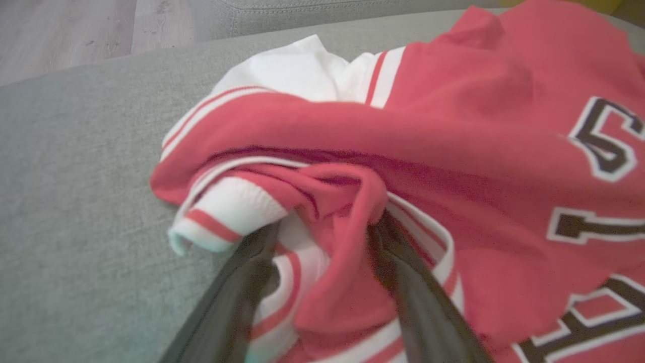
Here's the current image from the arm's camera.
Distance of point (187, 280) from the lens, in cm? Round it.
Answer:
roughly 9 cm
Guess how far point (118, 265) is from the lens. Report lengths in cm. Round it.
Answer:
roughly 9 cm
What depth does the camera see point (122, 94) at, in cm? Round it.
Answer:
roughly 14 cm
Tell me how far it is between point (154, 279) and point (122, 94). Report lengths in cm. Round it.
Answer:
roughly 12 cm
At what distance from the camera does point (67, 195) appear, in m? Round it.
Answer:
roughly 0.10 m
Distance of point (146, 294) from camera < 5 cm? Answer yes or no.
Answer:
no
